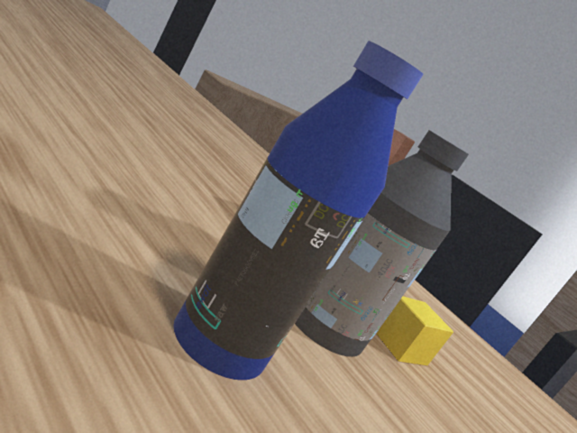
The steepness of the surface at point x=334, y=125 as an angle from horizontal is 66°.
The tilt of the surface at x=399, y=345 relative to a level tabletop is 90°.
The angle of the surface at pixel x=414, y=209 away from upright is 32°.
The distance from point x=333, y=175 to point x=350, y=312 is 13.7 centimeters.
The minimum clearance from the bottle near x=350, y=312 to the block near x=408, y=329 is 2.4 centimeters.
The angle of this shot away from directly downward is 74°.
